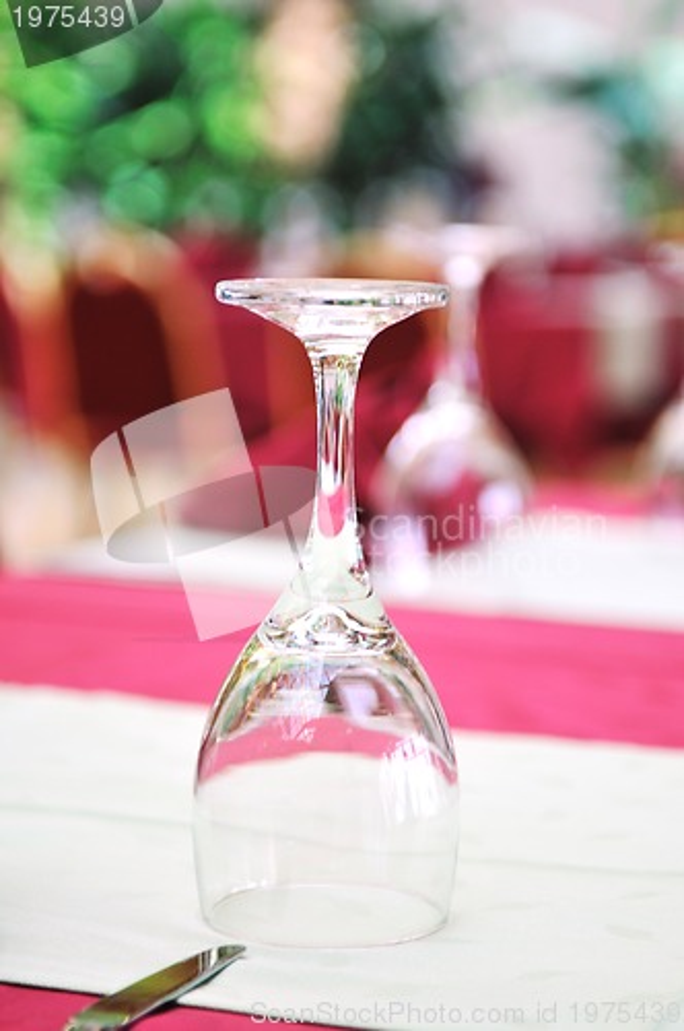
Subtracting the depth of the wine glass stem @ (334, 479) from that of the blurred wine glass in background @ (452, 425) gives 0.6m.
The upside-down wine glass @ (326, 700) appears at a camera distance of 0.7m.
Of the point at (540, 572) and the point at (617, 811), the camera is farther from the point at (540, 572).
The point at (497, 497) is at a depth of 1.3m.
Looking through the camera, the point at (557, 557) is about 1.4m away.
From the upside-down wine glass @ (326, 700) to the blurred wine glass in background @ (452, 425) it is 0.6m.
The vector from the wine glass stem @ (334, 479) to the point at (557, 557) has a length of 0.7m.
